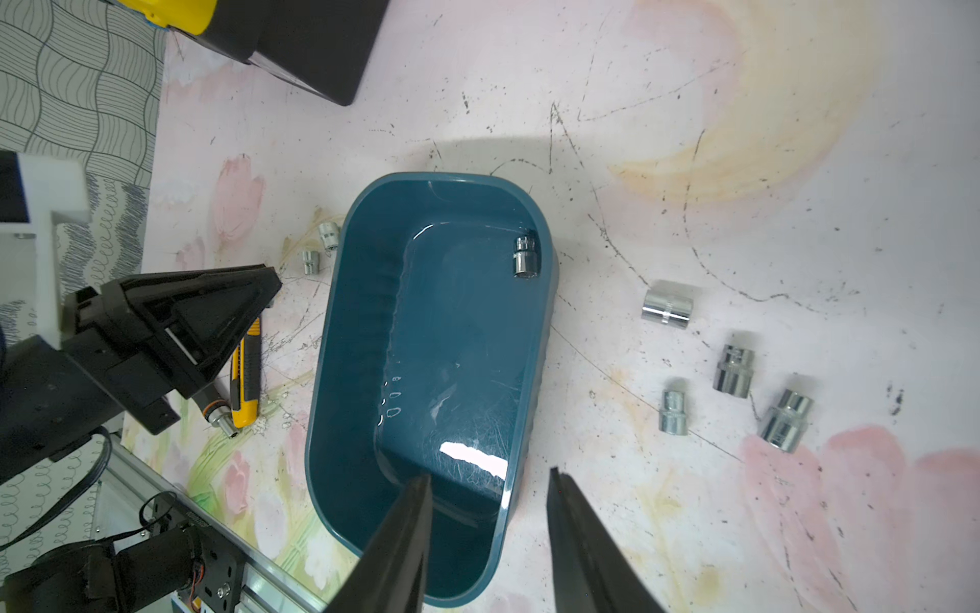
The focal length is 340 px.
Horizontally speaking, is the chrome socket seen at [784, 422] right of the tool tip?
=> yep
How far should I advance the hand so its fingertips are level with the chrome socket seen at [784, 422]?
=> 7.3 cm
